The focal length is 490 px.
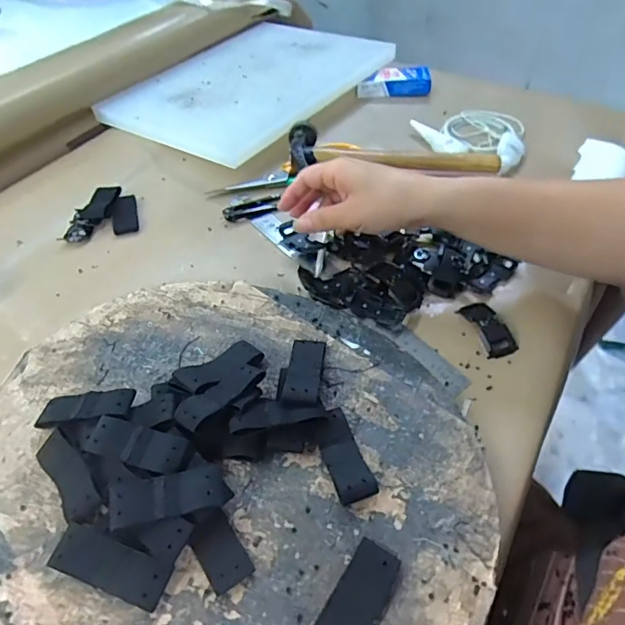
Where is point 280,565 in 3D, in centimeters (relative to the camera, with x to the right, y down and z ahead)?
(-1.9, 14.8, 28.6)

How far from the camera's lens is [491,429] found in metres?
0.36

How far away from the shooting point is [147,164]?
0.61 metres

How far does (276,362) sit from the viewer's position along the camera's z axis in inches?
15.10

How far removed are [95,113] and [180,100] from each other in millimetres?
126

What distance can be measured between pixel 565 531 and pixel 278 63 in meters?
0.68

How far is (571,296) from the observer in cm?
43.9

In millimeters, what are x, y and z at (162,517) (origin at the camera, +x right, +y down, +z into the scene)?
(-87, 118, 283)

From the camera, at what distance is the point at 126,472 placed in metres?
0.30

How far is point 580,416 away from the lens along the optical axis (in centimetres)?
110.7

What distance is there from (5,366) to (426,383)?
0.34 m

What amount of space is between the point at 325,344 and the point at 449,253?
160mm

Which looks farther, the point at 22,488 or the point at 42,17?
the point at 42,17

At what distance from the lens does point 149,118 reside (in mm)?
632

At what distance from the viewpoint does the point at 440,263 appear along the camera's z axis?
17.86 inches

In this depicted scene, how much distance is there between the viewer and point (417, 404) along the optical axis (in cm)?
35.5

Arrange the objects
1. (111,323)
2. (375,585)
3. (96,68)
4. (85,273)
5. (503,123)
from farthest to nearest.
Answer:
(96,68)
(503,123)
(85,273)
(111,323)
(375,585)

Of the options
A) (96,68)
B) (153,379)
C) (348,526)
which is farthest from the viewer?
(96,68)

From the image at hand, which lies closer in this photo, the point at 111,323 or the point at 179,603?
the point at 179,603

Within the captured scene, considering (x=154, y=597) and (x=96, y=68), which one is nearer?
(x=154, y=597)

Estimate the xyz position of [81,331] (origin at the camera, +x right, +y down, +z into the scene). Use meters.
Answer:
(-0.193, 0.016, 0.410)

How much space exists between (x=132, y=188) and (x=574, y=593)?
0.56 meters

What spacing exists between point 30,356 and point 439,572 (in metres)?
0.34
